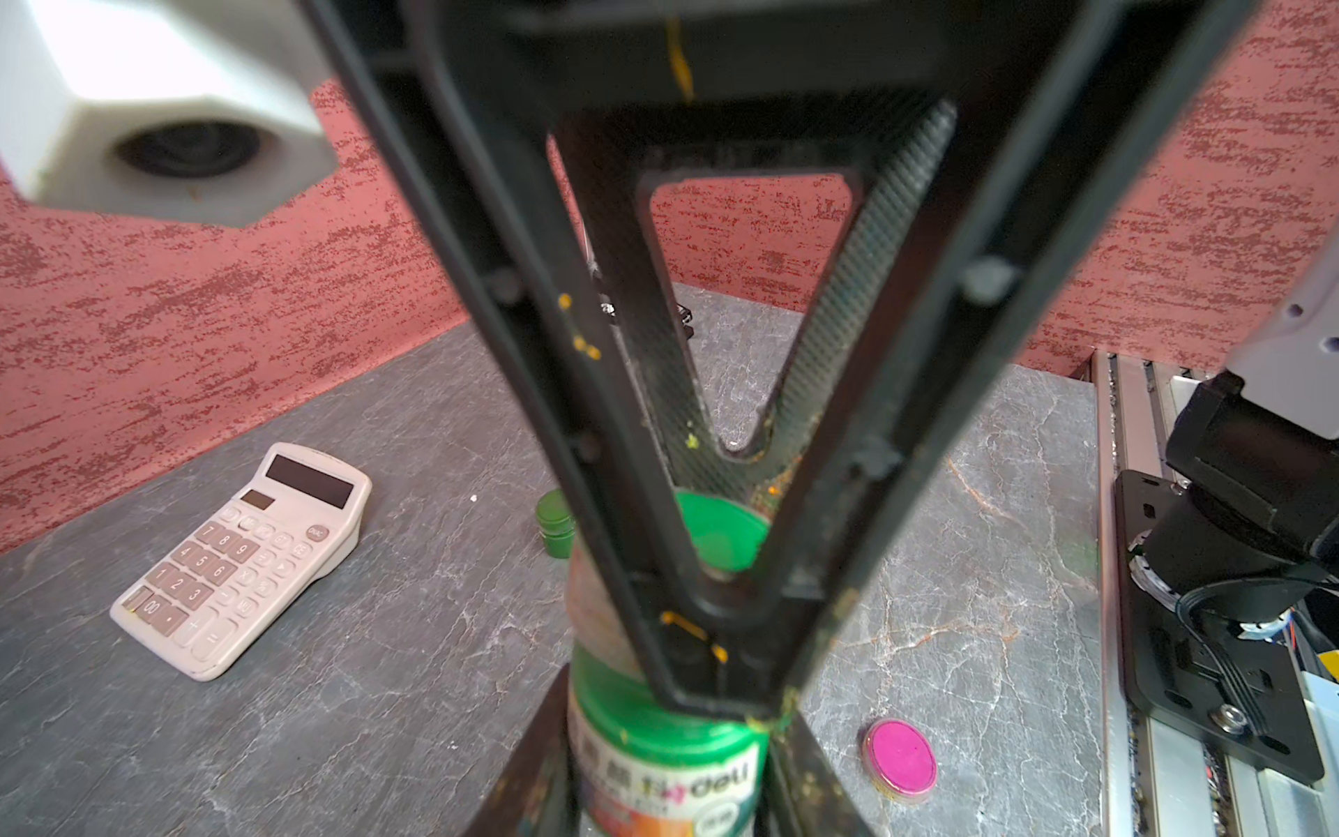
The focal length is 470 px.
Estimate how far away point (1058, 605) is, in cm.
30.7
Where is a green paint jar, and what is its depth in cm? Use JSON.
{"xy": [671, 771], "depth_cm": 6.0}
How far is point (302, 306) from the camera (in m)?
0.524
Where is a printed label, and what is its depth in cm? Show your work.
Location: (639, 797)
Edge pixels: (576, 761), (751, 809)
Apparent size = √((751 − 576)² + (809 − 761)²) = 181 px
Real size ≈ 2.6 cm
Depth = focal length × real size / apparent size = 470 × 2.6 / 181 = 6.8 cm
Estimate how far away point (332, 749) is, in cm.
26.1
